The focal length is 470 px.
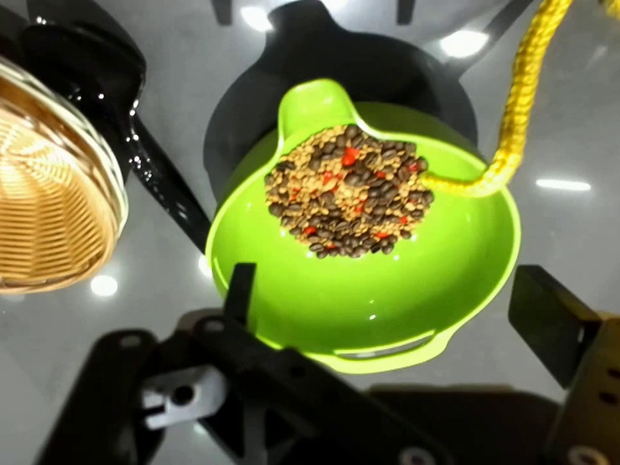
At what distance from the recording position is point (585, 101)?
1.067 feet

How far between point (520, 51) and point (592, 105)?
3.94 inches

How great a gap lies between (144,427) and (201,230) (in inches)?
11.01

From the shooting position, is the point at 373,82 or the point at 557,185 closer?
the point at 373,82

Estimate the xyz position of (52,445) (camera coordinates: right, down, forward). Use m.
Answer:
(-0.043, 0.035, 0.077)

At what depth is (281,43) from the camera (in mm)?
287

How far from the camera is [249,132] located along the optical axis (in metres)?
0.326

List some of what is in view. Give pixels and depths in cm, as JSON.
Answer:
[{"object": "yellow knitted strap", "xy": [521, 110], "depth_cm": 25.6}, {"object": "green bowl", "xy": [350, 310], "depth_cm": 37.7}, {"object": "wicker basket", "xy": [0, 265], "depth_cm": 32.1}, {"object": "black ladle-like utensil", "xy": [166, 174], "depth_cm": 33.1}]

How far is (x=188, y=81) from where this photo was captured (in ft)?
0.981

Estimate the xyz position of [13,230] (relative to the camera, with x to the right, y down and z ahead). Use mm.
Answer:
(-208, -2, 328)

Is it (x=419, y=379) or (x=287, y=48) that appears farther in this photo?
(x=419, y=379)

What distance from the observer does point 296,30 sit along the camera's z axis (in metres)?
0.283

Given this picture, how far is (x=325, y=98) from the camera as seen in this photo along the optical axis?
0.235 metres

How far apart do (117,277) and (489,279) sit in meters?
0.305

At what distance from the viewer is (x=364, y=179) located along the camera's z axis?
326mm

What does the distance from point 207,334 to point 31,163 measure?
0.265 meters

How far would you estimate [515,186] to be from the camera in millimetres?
370

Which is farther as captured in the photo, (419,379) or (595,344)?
(419,379)
